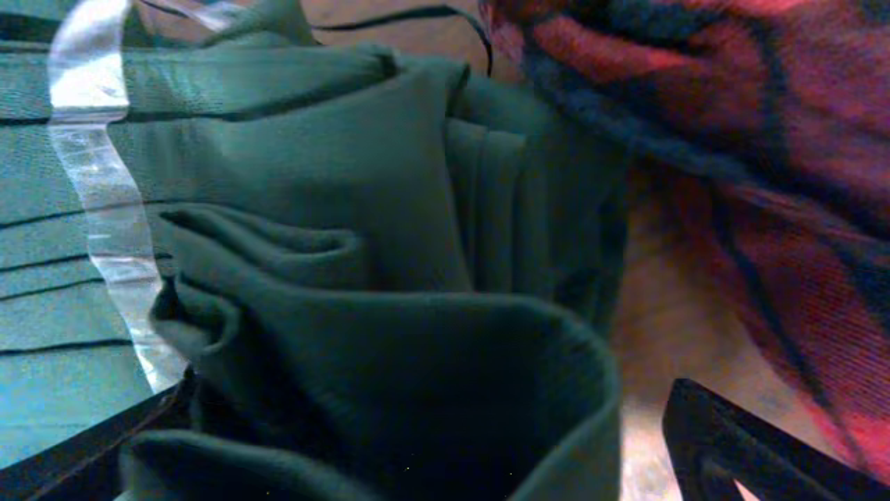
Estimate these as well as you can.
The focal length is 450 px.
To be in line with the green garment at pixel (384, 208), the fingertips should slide one centimetre to the left.
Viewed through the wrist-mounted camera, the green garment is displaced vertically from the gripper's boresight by four centimetres up.
